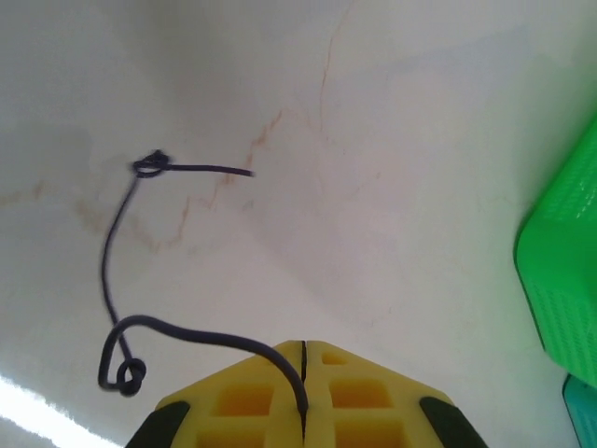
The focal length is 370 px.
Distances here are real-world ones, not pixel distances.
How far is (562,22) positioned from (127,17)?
13.91 inches

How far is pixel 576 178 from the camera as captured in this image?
0.31m

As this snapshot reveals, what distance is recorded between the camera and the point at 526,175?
316 millimetres

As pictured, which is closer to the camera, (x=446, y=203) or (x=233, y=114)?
(x=233, y=114)

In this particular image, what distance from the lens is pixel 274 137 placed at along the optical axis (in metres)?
0.17

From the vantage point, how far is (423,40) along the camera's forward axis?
0.22 metres

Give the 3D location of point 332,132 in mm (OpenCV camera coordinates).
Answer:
(18, -48, 192)

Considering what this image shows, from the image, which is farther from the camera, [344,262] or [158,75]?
[344,262]

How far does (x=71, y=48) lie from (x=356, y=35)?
0.13 m

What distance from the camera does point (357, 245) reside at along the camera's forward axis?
214mm

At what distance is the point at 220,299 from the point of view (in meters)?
0.17

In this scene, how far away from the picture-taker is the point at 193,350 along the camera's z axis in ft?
0.55

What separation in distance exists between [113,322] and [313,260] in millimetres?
99

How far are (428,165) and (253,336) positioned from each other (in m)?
0.15

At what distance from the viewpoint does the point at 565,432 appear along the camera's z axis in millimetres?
475

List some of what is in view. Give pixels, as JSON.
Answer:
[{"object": "black cable", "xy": [104, 280]}]

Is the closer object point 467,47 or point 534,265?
point 467,47

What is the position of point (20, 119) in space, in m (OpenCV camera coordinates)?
(-0.092, -0.034, 0.120)
